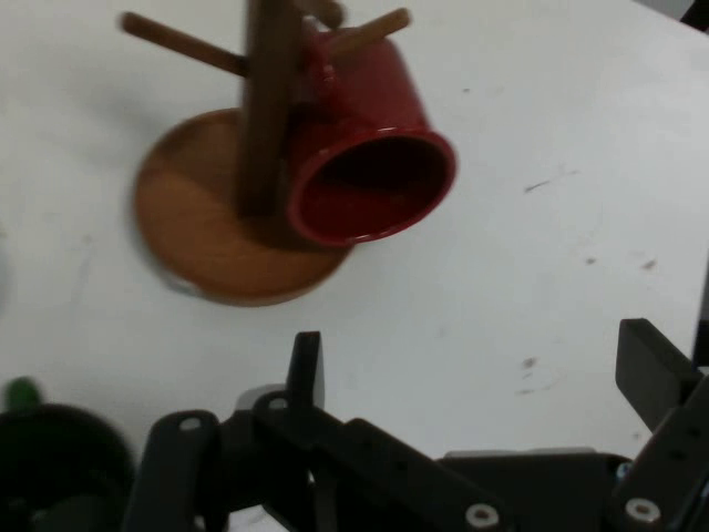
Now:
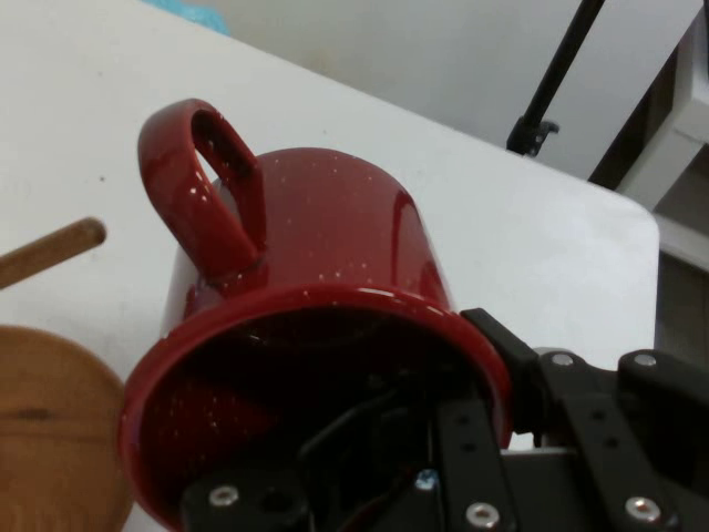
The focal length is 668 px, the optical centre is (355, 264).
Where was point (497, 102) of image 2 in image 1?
out of view
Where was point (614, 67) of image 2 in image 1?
out of view
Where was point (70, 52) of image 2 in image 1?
out of view
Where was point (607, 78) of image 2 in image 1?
out of view
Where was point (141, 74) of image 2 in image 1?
out of view
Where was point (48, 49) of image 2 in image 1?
out of view
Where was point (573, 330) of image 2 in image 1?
[663, 142]
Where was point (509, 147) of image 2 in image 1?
out of view
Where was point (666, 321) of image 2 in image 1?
out of view
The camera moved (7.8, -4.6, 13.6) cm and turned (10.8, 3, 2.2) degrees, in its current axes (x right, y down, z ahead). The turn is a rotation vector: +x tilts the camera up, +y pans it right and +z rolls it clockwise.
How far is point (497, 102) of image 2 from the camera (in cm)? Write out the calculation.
Match in image 1: out of view, so can't triangulate
Depth: about 97.2 cm
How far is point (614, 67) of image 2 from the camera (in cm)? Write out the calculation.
Match in image 1: out of view, so can't triangulate
Depth: about 88.3 cm
